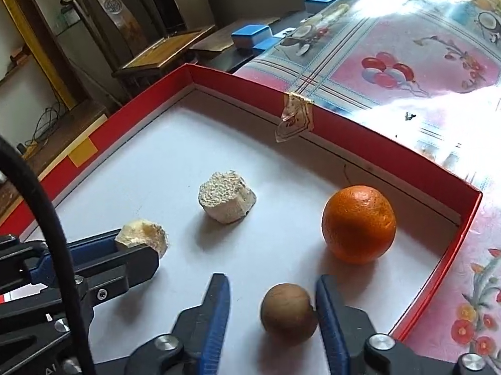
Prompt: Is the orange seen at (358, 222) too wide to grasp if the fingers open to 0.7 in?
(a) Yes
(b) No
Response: (a)

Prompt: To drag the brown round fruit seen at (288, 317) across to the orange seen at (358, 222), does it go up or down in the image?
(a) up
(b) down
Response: (a)

